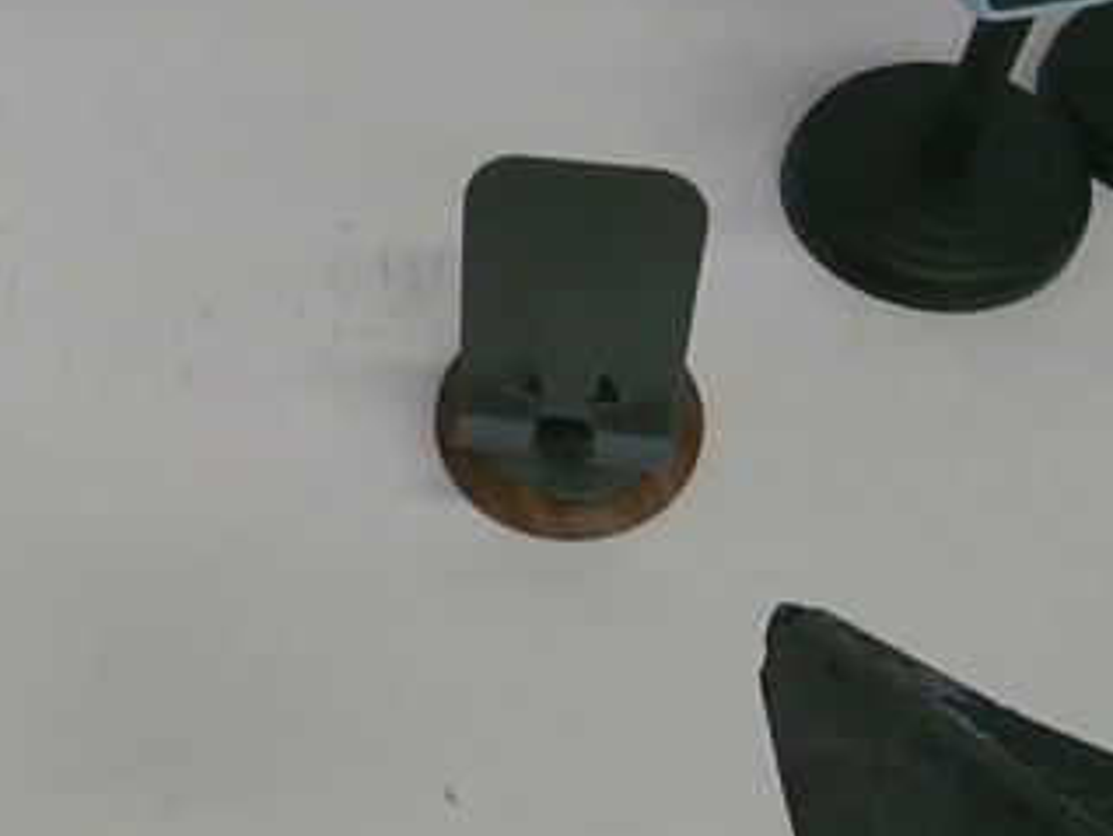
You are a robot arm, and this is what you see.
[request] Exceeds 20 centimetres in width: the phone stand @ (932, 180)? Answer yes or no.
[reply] no
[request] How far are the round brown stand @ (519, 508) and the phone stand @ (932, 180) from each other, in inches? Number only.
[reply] 8.0
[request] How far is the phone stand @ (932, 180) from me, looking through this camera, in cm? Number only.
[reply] 50.9
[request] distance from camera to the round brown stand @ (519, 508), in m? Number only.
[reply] 0.470
